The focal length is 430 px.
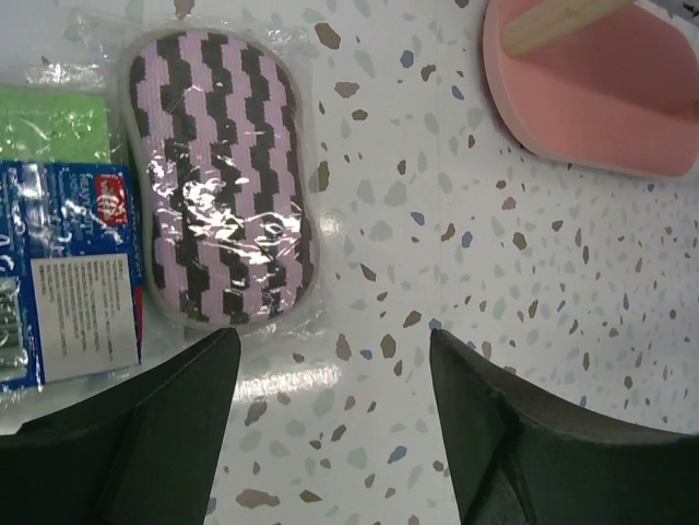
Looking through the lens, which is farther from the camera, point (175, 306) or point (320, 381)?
point (320, 381)

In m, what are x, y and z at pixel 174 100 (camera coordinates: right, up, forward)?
(-0.086, 0.078, 0.200)

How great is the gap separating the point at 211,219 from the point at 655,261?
0.58 m

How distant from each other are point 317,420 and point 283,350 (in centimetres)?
5.9

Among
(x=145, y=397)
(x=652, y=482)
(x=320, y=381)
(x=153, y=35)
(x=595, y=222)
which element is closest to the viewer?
(x=652, y=482)

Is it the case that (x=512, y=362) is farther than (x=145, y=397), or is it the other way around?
(x=512, y=362)

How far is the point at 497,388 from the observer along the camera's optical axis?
0.298ft

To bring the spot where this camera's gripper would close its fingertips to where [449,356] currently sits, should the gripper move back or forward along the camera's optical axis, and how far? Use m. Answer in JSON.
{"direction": "back", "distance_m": 0.030}

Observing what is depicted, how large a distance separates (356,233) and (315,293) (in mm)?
55

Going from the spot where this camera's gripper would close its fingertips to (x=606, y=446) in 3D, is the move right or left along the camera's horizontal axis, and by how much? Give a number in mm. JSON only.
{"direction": "right", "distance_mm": 36}

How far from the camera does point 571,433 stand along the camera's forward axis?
2.42 inches

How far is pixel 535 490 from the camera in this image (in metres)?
0.07

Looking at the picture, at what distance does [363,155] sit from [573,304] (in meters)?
0.30

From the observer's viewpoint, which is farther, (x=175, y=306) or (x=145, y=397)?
(x=175, y=306)

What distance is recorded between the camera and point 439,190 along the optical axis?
1.177ft

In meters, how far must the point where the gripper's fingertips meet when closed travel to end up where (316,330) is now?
0.16

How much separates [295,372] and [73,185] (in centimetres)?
17.7

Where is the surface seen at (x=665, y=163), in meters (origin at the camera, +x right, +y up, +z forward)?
(0.367, 0.121, 0.499)

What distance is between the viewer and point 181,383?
9.7cm

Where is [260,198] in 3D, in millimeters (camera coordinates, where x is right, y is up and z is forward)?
(-50, 35, 222)

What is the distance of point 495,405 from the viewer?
0.272 feet

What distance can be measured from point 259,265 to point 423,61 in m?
0.23

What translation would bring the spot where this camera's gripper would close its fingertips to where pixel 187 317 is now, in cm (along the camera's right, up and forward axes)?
(-7.6, -0.1, 6.3)

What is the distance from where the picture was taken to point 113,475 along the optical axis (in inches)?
2.73

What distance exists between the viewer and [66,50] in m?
0.22

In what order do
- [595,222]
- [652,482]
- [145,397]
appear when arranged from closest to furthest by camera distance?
1. [652,482]
2. [145,397]
3. [595,222]

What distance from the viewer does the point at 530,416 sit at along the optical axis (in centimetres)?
7.5
